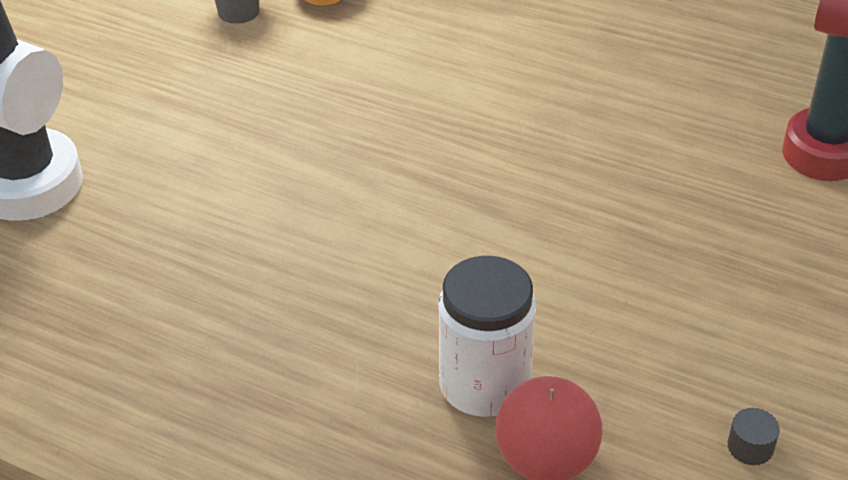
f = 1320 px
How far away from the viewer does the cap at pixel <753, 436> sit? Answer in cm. 100.0cm
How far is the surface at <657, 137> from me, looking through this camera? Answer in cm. 129.2cm
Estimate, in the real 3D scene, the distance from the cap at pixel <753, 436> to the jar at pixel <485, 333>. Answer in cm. 22.1cm
